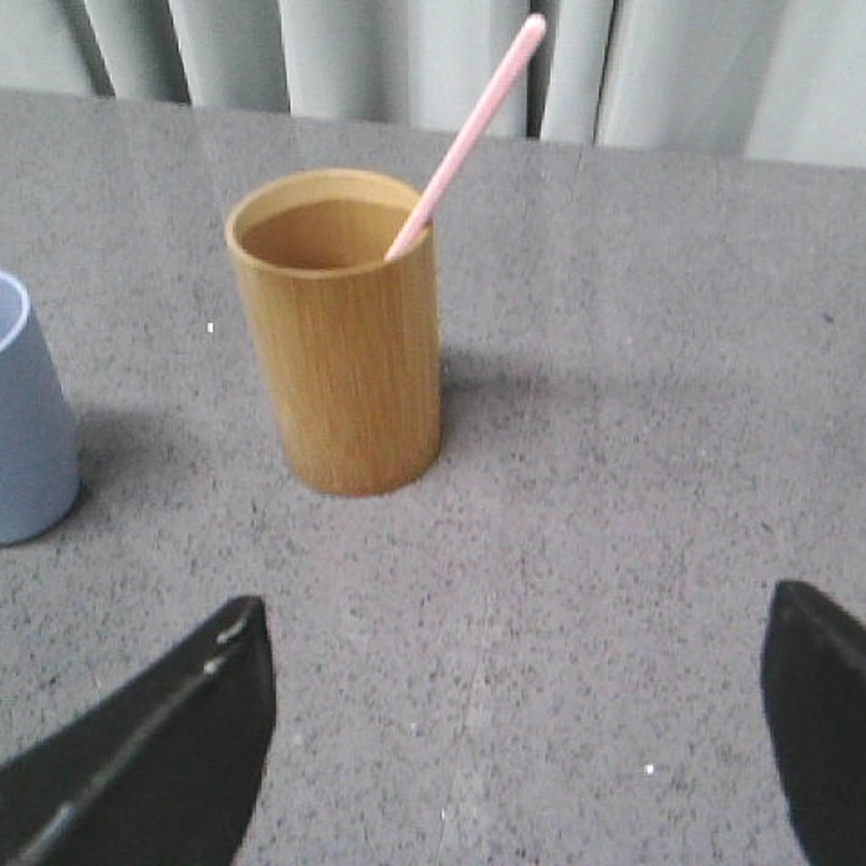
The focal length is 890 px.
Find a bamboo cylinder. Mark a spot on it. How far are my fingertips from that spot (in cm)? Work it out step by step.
Where the fingertips would meet: pixel (538, 655), depth ~ 11.7 cm
Bamboo cylinder: pixel (343, 320), depth ~ 34.7 cm
Ahead = object depth - fingertip depth = 34.7 - 11.7 = 23.0 cm
Right of the fingertips ~ -7.0 cm
Down from the fingertips ~ -6.8 cm
Straight-line distance = sqrt(ahead**2 + right**2 + down**2) = sqrt(23.0**2 + (-7.0)**2 + (-6.8)**2) = 25.0 cm
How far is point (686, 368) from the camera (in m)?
0.498
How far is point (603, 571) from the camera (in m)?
0.397
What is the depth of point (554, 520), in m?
0.417
